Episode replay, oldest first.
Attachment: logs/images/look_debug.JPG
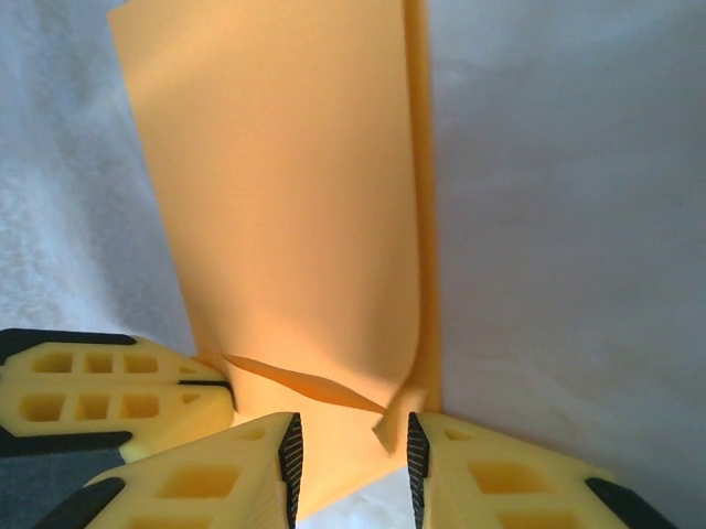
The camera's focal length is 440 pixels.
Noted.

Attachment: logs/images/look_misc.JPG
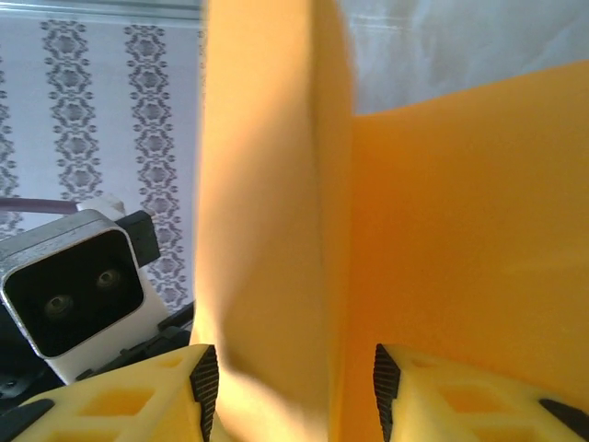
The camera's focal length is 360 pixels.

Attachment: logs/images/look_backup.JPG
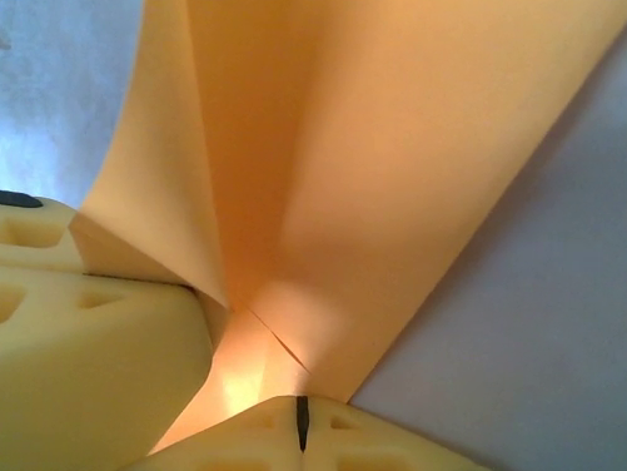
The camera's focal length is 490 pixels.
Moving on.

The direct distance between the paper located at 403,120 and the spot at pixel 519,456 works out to five centimetres.
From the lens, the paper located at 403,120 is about seven centimetres away.
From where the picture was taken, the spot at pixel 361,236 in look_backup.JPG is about seven centimetres away.
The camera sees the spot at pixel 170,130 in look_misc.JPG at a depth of seventy centimetres.
